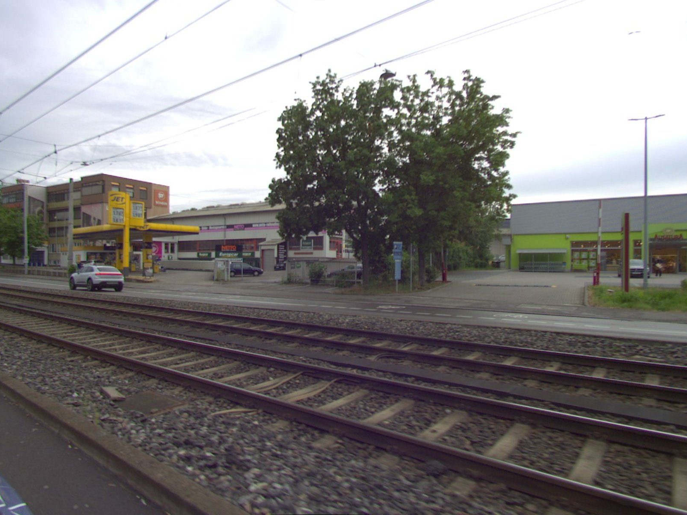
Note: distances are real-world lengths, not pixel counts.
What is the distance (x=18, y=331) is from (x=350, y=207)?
16.7 m

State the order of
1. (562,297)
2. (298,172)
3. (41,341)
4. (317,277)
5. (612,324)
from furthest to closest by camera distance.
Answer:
1. (317,277)
2. (298,172)
3. (562,297)
4. (612,324)
5. (41,341)

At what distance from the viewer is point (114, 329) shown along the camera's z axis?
10329mm

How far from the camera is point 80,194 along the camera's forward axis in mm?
76451

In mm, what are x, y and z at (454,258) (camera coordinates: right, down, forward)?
(14027, 93, 55316)

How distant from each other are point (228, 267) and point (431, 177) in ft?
72.4

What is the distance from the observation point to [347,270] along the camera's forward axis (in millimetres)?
31776

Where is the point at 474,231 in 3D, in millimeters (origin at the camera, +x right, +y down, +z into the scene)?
(13674, -2708, 45567)

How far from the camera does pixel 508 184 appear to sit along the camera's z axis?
2400 centimetres

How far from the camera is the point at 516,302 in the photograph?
62.0ft

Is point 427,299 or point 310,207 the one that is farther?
point 310,207

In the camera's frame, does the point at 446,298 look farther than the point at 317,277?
No

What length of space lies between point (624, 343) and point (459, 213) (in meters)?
14.6

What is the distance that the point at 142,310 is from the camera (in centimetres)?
1578

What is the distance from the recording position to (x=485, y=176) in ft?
84.4

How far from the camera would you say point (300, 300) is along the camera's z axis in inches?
871

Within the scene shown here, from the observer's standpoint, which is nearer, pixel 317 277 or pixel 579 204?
pixel 317 277

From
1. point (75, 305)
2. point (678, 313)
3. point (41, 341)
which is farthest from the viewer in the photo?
point (75, 305)

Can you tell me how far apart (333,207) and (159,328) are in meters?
15.0

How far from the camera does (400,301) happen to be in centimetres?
2014

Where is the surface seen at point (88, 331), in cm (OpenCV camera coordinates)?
(-672, 190, 1097)

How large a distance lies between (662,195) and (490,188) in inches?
1289

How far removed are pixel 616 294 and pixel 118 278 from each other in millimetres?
25734
